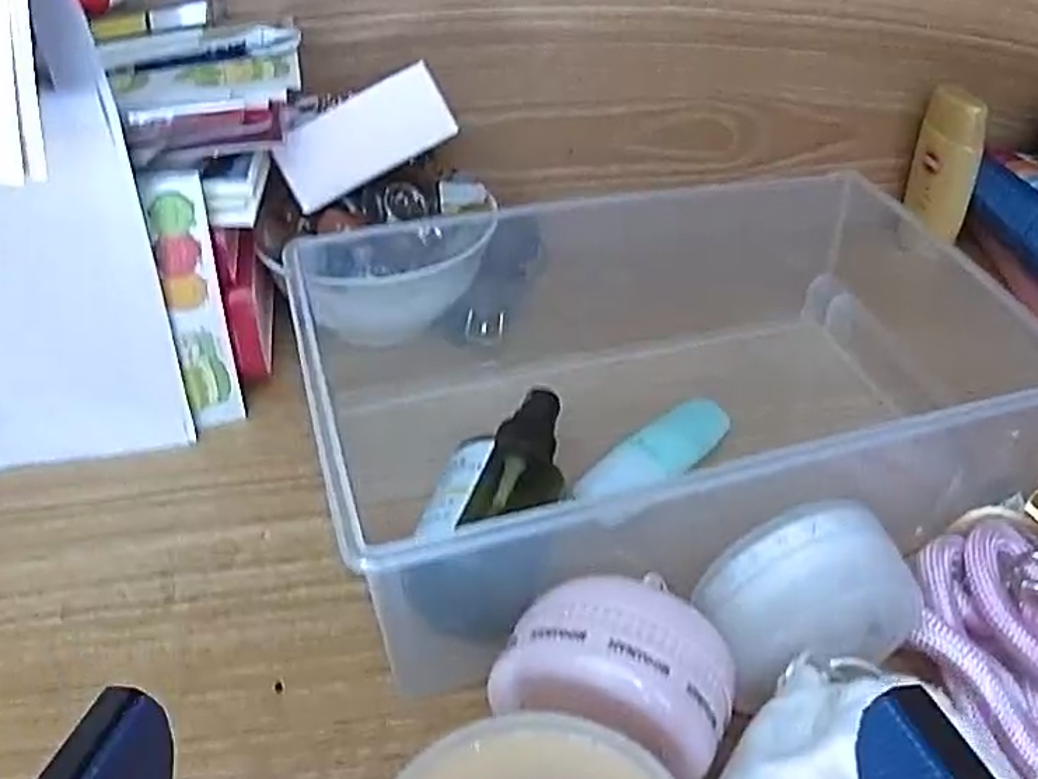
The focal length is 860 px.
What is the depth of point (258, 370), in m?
0.343
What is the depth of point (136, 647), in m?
0.259
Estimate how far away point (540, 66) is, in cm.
38.7
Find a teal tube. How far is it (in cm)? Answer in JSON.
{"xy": [647, 447], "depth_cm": 30.7}
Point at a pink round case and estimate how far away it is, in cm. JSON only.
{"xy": [612, 671], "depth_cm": 19.0}
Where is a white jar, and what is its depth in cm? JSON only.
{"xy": [806, 580], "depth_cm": 21.6}
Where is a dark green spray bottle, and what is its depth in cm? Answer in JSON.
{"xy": [511, 468], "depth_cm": 26.4}
